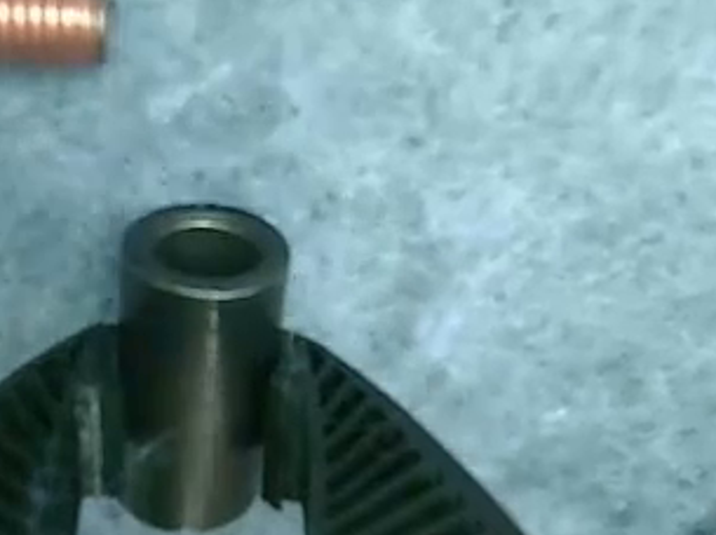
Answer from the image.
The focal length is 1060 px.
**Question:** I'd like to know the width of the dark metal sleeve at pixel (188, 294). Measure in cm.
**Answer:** 1.6 cm

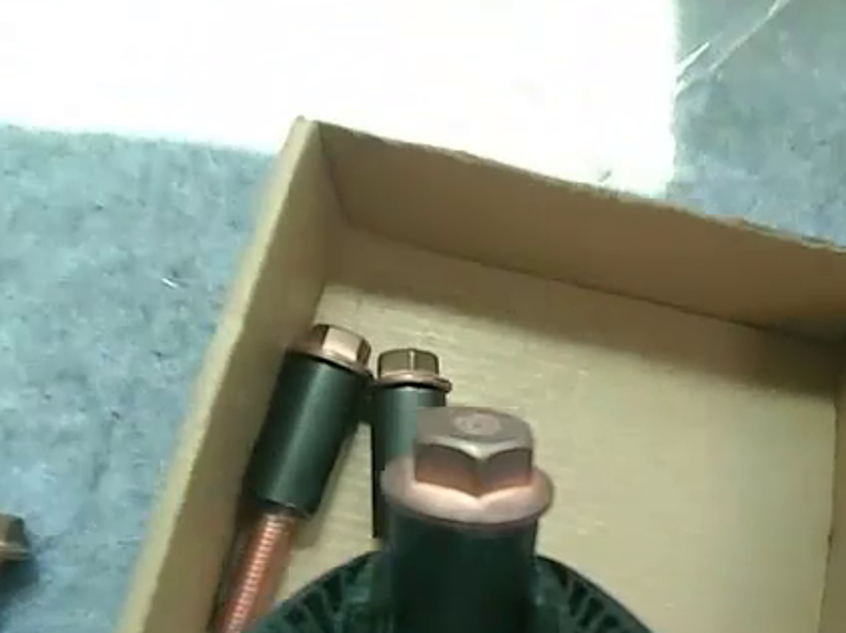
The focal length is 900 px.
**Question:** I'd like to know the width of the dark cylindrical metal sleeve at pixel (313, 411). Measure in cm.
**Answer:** 1.8 cm

